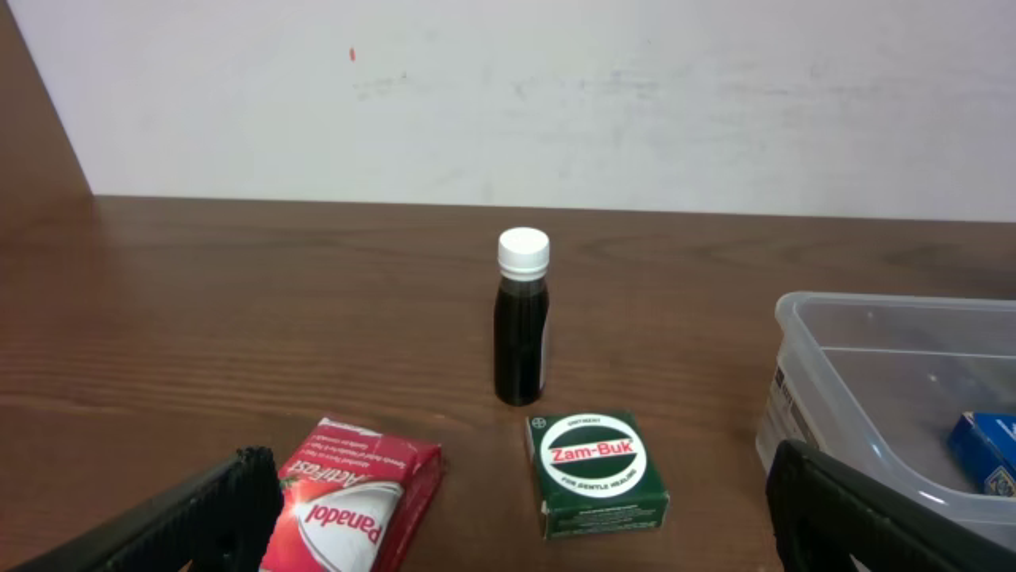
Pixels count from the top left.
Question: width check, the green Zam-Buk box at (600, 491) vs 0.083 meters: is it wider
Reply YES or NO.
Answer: NO

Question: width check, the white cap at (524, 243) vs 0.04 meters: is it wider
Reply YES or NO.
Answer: NO

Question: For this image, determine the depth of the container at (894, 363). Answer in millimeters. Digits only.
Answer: 284

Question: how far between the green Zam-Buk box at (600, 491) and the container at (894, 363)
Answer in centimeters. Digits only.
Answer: 18.1

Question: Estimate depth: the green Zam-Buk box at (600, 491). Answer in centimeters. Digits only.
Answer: 25.8

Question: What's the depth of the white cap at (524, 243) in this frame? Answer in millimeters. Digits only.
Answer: 291

